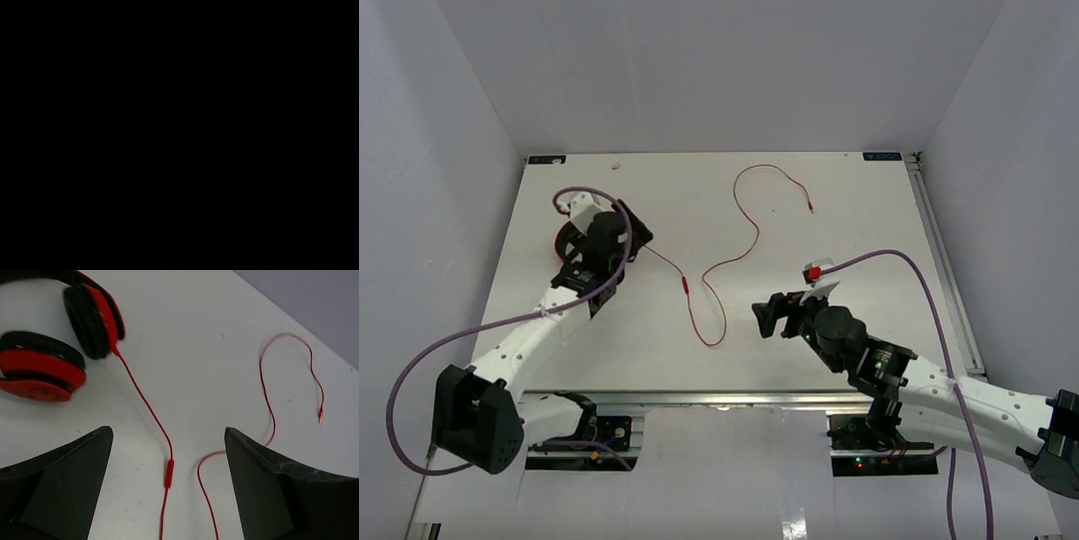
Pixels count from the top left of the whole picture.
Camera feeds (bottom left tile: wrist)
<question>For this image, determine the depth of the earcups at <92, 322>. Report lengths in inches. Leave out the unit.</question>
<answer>9.6</answer>
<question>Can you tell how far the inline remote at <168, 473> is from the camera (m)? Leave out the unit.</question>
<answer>0.324</answer>
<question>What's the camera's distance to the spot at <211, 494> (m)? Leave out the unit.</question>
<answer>0.354</answer>
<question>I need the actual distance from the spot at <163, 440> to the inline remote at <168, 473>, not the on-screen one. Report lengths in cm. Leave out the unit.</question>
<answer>4.9</answer>
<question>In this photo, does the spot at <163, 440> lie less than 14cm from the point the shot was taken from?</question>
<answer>No</answer>
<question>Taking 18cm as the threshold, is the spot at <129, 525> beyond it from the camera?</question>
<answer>Yes</answer>
